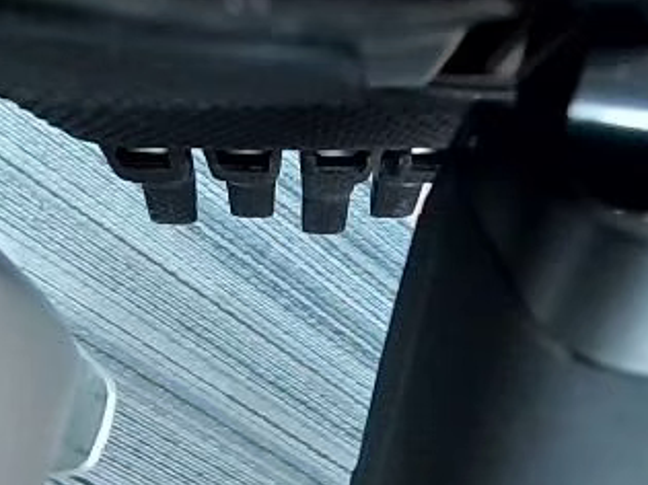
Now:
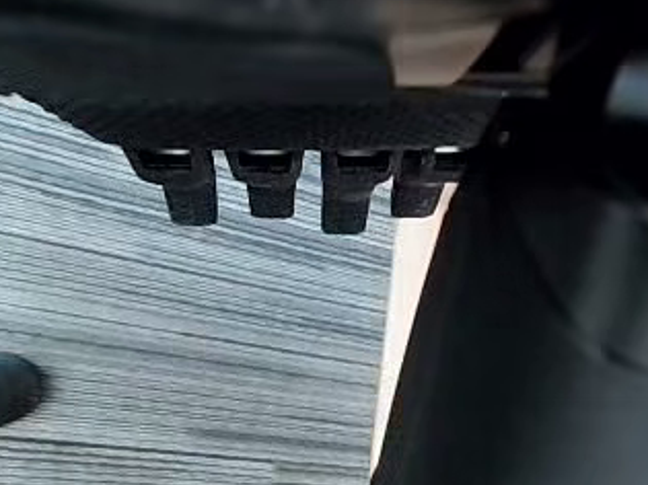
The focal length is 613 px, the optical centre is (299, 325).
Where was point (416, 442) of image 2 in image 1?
on the gripper
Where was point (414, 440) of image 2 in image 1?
on the gripper
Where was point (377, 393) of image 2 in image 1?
out of view
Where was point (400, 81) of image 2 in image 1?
on the gripper
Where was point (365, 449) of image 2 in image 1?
out of view
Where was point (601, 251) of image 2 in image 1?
on the gripper
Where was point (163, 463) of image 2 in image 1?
out of view
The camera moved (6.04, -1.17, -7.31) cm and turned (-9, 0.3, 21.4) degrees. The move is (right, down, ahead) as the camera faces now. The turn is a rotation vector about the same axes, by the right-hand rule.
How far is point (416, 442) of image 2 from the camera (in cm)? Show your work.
Match in image 1: it moves with the camera, so can't triangulate
Depth ≈ 6.2 cm
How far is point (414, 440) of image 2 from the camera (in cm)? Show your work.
Match in image 1: it moves with the camera, so can't triangulate
Depth ≈ 6.3 cm
